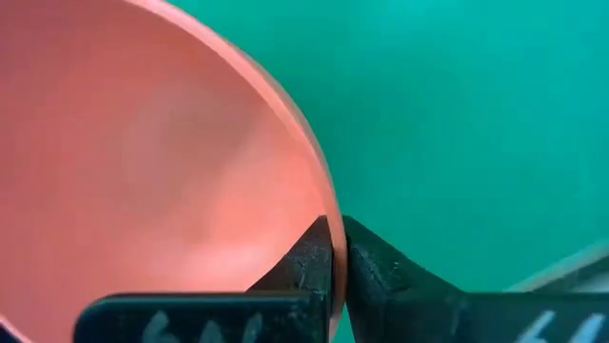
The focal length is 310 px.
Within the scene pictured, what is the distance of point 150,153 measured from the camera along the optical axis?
13.3 cm

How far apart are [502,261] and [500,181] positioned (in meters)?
0.060

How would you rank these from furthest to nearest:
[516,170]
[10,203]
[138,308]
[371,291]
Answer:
[516,170] > [10,203] > [371,291] > [138,308]

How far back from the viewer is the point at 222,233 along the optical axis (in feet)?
0.450

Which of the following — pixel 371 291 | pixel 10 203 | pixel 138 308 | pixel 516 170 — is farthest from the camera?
pixel 516 170

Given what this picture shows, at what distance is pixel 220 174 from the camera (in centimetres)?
13.1

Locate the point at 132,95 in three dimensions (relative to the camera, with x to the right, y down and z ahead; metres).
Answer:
(-0.069, -0.031, 0.121)

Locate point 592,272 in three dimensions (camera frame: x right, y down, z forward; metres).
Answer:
(0.178, 0.061, 0.190)

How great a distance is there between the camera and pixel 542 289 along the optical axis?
0.197 m

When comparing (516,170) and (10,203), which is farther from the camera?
(516,170)

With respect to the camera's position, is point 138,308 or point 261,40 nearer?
point 138,308

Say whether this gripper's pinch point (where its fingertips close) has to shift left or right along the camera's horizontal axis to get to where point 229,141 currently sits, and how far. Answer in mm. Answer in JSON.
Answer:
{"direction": "left", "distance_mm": 41}

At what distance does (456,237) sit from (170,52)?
18.1 centimetres

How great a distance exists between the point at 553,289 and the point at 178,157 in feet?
0.782

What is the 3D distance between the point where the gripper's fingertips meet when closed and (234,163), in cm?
4.9

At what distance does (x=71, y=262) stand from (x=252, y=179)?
89mm

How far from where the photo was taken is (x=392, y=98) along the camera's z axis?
0.153 m

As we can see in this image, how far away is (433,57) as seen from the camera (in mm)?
142

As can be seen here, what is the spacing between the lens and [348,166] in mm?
172

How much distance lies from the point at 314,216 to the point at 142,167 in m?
0.081

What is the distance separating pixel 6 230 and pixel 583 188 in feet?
0.907

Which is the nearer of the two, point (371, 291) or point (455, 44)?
point (371, 291)

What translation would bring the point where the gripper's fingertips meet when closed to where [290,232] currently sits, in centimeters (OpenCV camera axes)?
(-1.7, 0.4, 1.3)

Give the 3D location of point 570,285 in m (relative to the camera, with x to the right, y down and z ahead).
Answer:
(0.169, 0.071, 0.196)

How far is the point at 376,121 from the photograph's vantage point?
0.159m

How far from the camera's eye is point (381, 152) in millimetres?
166

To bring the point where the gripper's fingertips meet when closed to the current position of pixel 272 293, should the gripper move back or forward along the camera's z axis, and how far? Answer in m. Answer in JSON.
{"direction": "back", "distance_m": 0.073}
